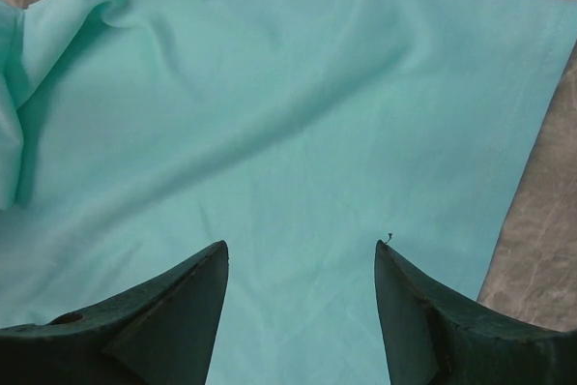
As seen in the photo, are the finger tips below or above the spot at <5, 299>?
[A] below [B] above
[B] above
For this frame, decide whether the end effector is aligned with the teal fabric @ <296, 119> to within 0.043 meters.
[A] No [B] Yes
[B] Yes
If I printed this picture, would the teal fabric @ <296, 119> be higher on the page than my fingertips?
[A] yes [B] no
[A] yes
